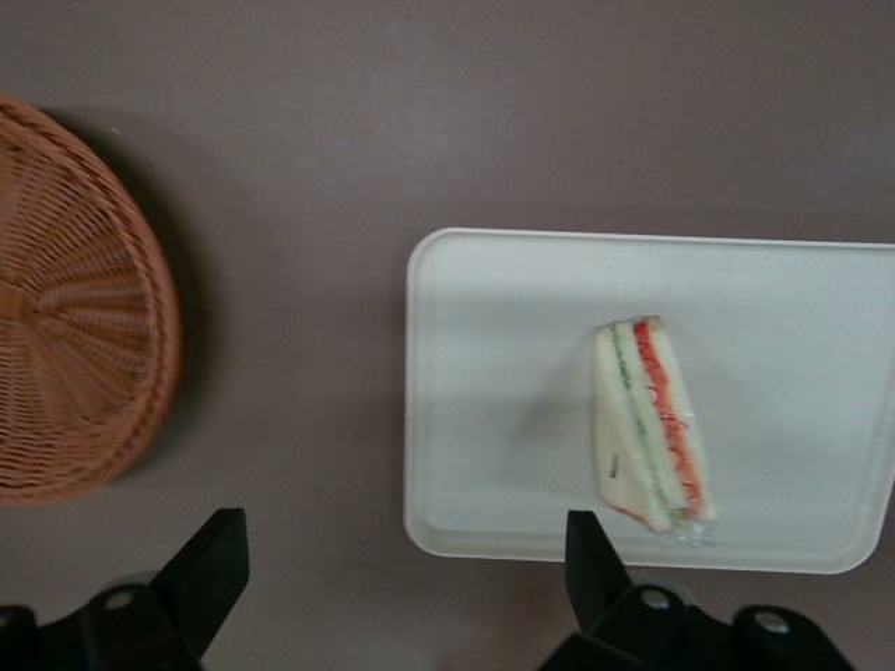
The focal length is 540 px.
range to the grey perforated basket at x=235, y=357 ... can't see any grey perforated basket
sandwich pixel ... x=652, y=425
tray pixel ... x=490, y=420
